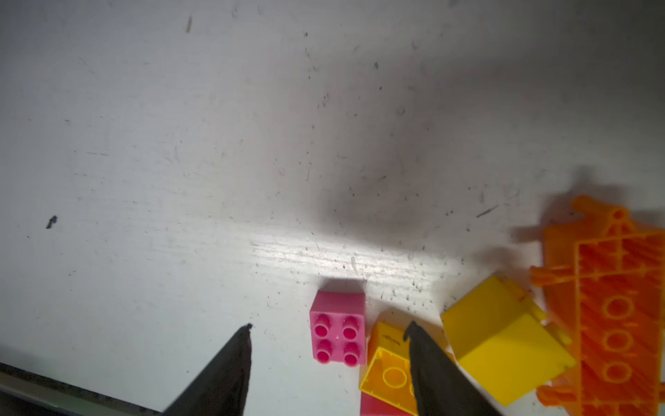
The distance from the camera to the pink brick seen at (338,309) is 0.135 m.
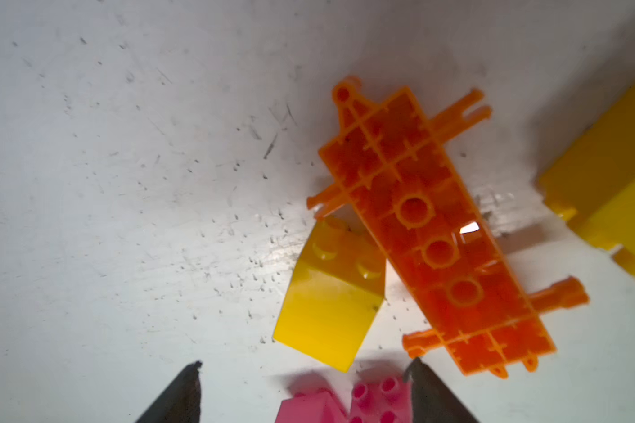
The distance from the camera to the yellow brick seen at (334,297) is 0.106 m.
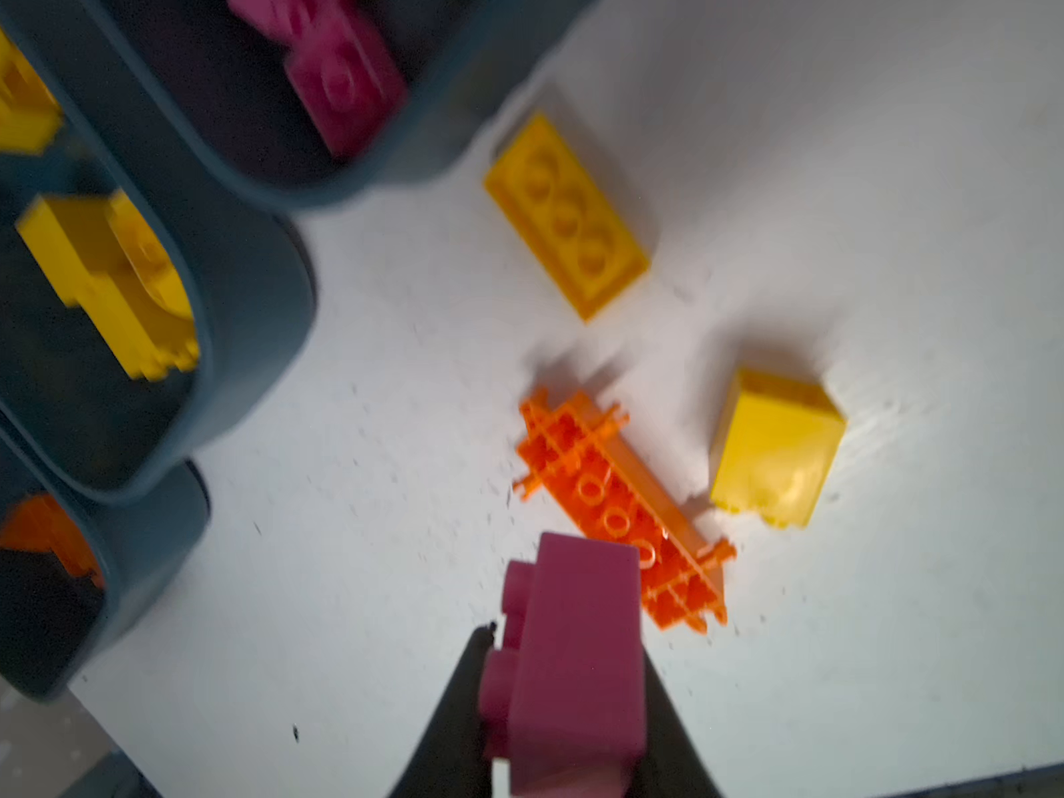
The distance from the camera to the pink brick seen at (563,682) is 0.065 m.
